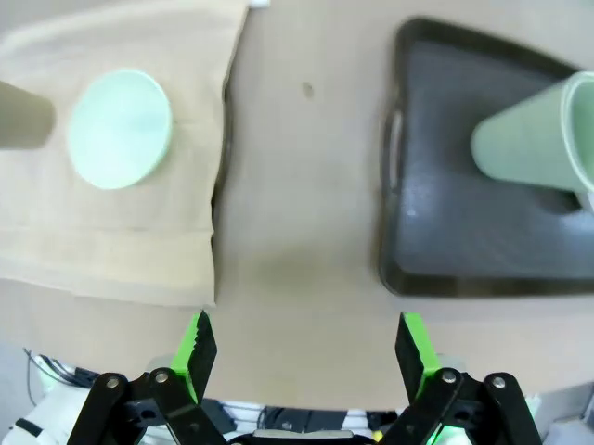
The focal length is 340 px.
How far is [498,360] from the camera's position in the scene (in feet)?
1.163

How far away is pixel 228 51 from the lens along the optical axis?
0.933ft

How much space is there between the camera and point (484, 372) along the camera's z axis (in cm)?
35.7

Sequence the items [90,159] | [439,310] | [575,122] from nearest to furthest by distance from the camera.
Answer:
[575,122] → [90,159] → [439,310]

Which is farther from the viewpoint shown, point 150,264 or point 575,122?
point 150,264

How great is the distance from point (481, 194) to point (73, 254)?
0.459 meters

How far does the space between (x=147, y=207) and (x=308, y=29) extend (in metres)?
0.251

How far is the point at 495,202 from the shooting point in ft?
1.065

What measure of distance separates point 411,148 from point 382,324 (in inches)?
7.38

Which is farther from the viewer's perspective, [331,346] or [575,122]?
[331,346]

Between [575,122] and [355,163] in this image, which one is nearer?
[575,122]

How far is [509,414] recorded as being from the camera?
0.084m

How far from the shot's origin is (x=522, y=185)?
321 mm

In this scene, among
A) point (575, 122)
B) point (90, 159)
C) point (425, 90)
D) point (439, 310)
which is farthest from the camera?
point (439, 310)

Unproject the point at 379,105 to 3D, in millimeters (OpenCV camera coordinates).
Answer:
(78, -125, 318)

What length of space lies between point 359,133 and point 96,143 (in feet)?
0.878

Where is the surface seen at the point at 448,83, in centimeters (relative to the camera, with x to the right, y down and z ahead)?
(15.5, -15.3, 30.9)

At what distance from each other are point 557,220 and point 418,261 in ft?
0.638

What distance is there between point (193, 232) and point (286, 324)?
0.452 feet

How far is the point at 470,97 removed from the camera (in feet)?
1.017

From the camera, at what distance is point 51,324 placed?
1.183 ft

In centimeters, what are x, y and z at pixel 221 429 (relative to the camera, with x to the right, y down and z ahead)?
(-14.2, 35.7, 51.5)

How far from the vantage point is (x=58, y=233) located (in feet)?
1.095
